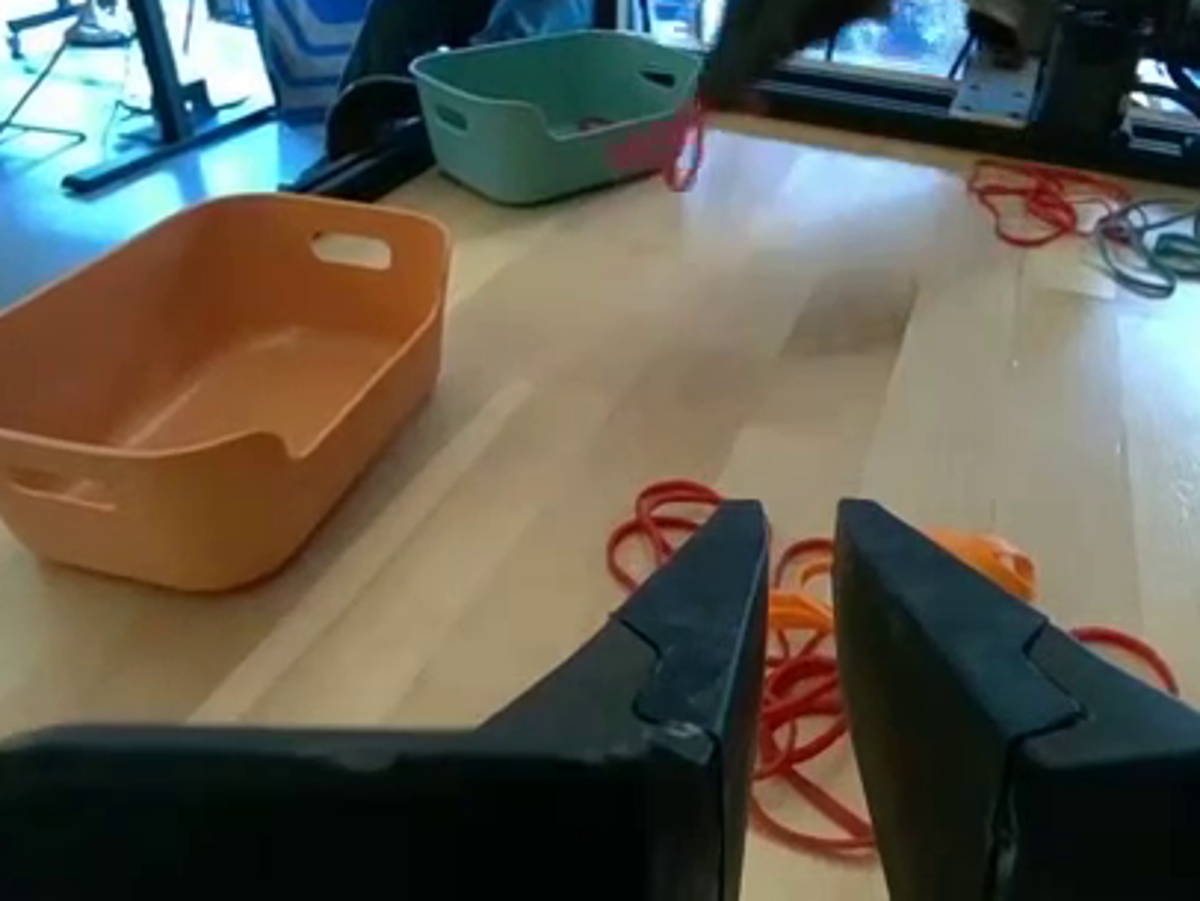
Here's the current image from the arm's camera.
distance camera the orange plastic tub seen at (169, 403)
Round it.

13 inches.

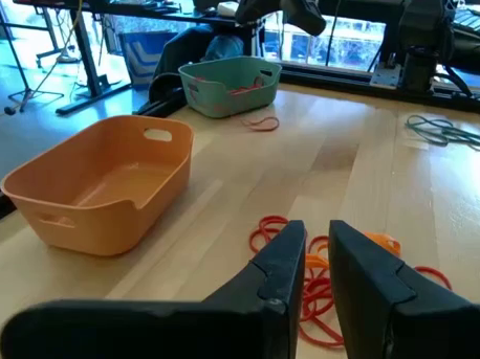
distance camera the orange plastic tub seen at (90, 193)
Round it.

13 inches.

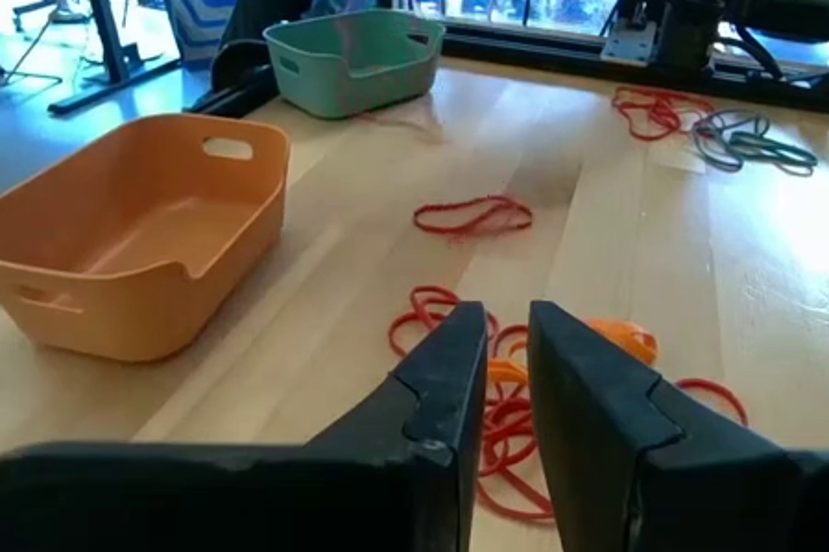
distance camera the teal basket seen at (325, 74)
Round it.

19 inches.

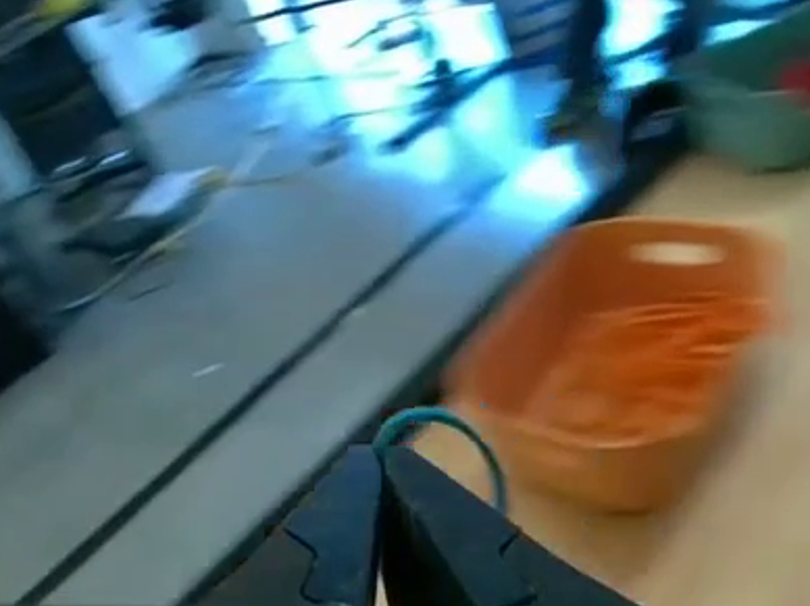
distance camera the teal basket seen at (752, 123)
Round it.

17 inches.

